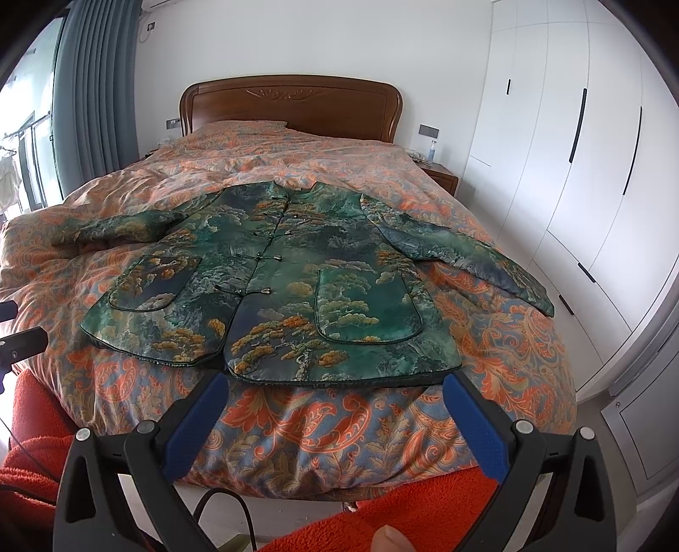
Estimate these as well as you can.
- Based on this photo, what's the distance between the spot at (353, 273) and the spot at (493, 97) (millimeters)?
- 2427 millimetres
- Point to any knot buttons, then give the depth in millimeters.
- (272, 257), 431 millimetres
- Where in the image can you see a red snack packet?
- I can't find the red snack packet in this picture.
